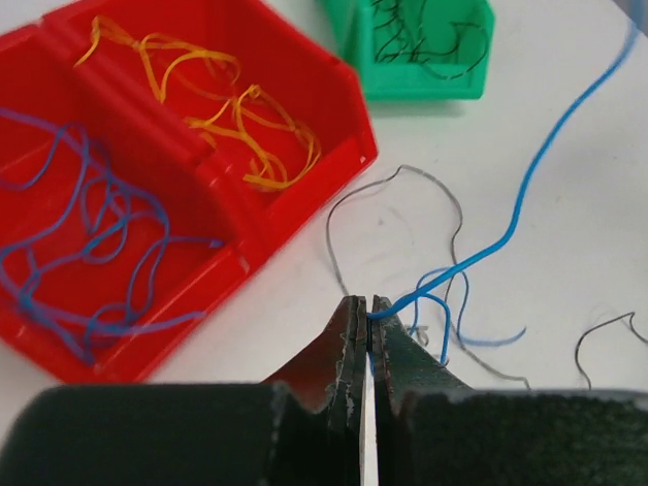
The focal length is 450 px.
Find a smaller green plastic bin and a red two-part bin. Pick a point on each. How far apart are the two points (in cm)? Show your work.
Smaller green plastic bin: at (413, 43), depth ≈ 43.9 cm
Red two-part bin: at (18, 72), depth ≈ 24.0 cm
Offset across the image ≈ 25.5 cm
Depth offset = 43.9 - 24.0 = 19.9 cm
Total distance = √(offset across the image² + depth offset²) = √(25.5² + 19.9²) = 32.3 cm
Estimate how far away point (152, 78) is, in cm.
28.2
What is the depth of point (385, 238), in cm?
34.7
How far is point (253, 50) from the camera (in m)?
0.326
